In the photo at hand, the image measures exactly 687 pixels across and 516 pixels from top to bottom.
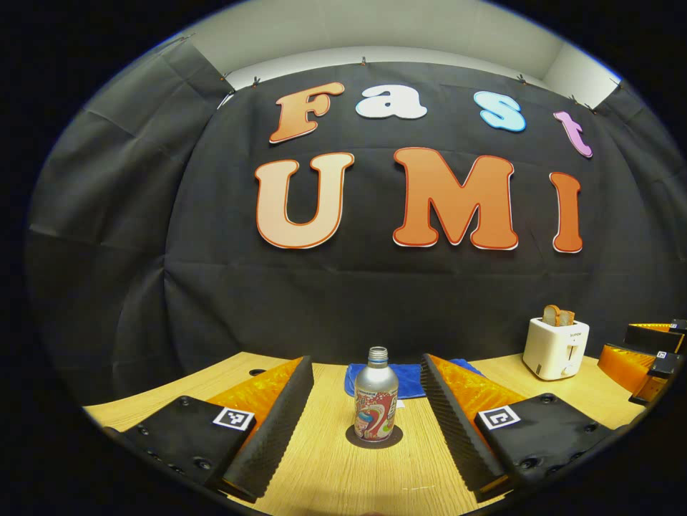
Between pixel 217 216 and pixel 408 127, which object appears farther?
pixel 217 216

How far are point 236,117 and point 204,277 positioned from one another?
2.394 feet

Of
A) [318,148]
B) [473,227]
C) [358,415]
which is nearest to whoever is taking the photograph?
[358,415]

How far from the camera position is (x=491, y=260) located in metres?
0.51

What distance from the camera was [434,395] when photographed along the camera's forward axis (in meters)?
0.10

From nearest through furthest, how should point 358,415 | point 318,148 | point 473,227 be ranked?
point 358,415 → point 473,227 → point 318,148

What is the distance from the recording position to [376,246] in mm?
560

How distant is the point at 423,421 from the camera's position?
269 millimetres

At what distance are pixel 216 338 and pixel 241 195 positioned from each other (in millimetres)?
531

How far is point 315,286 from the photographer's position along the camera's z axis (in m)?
0.59

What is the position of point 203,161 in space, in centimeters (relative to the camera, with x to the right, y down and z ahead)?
(-55.7, -42.4, 69.9)

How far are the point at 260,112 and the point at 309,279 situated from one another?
755 millimetres

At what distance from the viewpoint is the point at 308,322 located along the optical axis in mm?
593

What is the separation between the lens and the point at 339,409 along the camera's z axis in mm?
355

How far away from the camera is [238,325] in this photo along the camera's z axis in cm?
63.6

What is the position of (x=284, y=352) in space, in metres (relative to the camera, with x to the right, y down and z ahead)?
(-0.180, 0.314, 0.611)

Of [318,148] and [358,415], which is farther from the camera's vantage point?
[318,148]

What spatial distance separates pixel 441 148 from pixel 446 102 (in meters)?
0.25

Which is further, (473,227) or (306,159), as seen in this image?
(306,159)

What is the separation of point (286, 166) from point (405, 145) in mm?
352

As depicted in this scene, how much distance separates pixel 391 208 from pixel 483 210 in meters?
0.25

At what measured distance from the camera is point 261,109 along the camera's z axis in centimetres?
68.2

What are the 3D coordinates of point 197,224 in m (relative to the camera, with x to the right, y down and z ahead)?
(-0.506, -0.130, 0.669)
